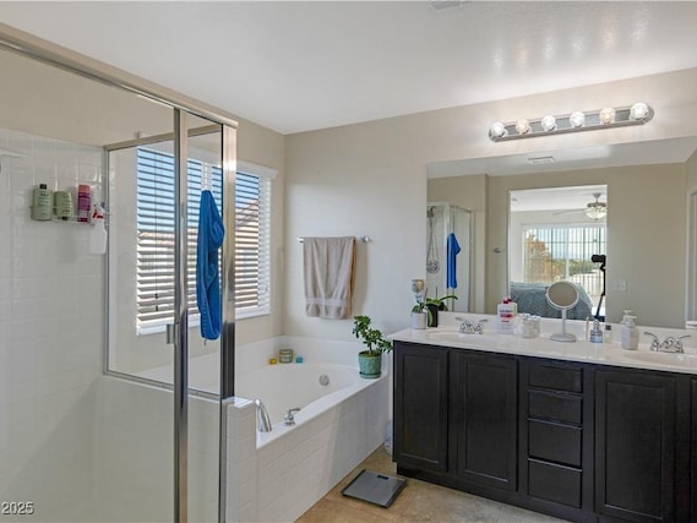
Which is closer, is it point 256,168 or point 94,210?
point 94,210

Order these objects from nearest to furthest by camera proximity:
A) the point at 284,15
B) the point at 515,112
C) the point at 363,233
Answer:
the point at 284,15
the point at 515,112
the point at 363,233

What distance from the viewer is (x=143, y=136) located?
8.78 feet

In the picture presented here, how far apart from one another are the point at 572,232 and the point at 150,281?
8.60 ft

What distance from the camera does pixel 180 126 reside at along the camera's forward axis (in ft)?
7.08

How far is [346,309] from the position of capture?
3.52 metres

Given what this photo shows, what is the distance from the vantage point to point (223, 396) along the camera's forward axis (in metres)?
2.12

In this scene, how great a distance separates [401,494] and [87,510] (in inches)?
68.7

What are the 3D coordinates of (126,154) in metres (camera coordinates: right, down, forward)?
(-1.30, -0.63, 2.59)

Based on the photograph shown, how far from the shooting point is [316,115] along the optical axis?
3.34 metres

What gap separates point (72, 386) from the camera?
2403 millimetres

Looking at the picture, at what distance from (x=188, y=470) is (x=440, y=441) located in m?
1.43

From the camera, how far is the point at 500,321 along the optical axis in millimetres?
2865

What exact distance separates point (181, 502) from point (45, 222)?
5.13 feet

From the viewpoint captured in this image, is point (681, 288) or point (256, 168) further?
point (256, 168)

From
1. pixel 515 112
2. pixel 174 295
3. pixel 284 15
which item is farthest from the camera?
pixel 515 112

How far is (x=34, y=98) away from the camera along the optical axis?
7.21 ft

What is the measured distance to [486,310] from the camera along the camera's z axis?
3.01 m

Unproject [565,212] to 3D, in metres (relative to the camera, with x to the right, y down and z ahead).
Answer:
(1.40, -0.32, 2.78)

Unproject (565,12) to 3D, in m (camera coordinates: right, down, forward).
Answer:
(0.96, -1.10, 1.90)

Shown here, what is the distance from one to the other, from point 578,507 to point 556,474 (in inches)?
7.2

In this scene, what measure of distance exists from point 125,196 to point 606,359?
2.81m

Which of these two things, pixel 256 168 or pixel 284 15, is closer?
pixel 284 15
